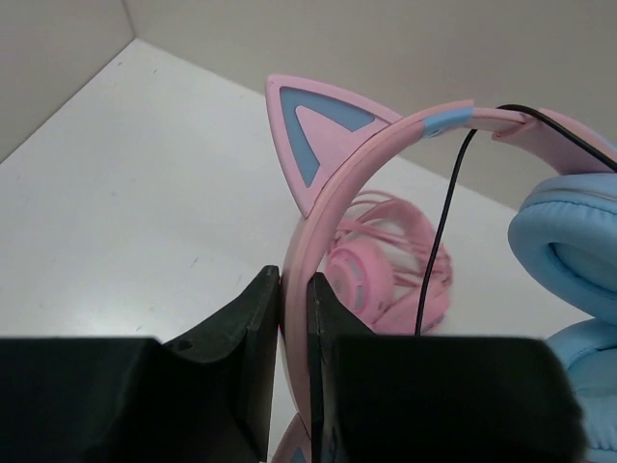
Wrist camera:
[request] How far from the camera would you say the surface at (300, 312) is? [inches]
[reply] Looks like 5 inches.
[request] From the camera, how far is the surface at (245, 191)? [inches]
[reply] I'd estimate 22 inches.
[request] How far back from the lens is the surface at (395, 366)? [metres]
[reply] Roughly 0.03 metres.
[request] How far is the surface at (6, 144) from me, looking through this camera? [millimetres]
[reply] Maybe 520 millimetres.
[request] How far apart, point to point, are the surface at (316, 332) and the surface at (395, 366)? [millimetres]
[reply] Somewhere around 55 millimetres.
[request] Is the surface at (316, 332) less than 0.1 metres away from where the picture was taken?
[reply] Yes.
